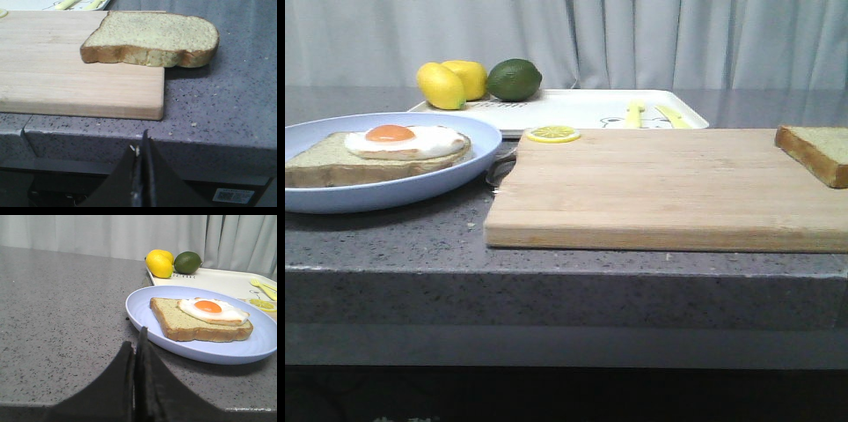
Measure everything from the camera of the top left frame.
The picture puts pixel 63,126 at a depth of 17.9 cm.
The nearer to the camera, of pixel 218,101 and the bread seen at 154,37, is pixel 218,101.
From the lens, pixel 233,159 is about 16.8 cm away.
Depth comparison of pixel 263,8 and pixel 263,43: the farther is pixel 263,8.
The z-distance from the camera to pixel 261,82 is 22.0 cm.
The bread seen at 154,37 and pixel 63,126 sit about 13.3 cm from each other.
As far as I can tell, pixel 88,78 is 20.7 cm from the camera.
